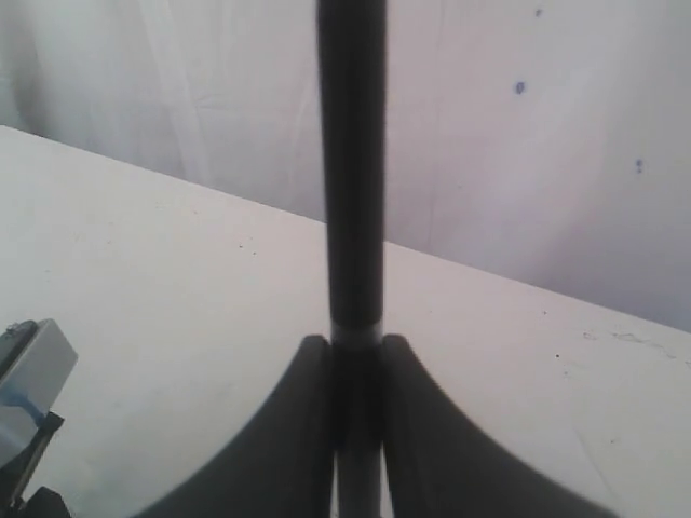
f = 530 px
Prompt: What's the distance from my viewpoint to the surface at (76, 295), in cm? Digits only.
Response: 49.2

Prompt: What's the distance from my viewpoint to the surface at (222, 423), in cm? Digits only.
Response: 37.0

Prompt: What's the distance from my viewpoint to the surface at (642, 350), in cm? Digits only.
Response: 42.0

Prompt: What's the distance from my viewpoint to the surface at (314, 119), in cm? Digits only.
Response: 63.4

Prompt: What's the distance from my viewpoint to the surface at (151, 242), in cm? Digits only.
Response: 56.7

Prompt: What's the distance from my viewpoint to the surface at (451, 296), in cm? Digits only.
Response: 48.2

